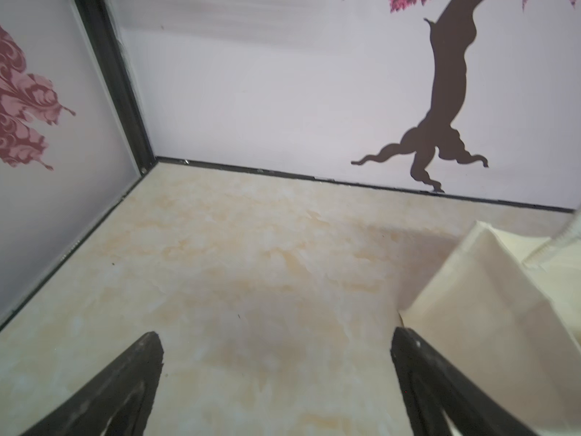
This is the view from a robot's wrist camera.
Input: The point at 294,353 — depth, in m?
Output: ~0.271 m
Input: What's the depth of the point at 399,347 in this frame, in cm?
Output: ~10.2 cm
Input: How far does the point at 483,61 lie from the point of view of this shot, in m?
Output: ~0.390 m
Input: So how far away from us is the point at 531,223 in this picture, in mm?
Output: ~449 mm
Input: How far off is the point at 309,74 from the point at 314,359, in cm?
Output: ~39.9 cm
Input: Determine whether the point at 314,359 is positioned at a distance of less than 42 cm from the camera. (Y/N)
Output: Y
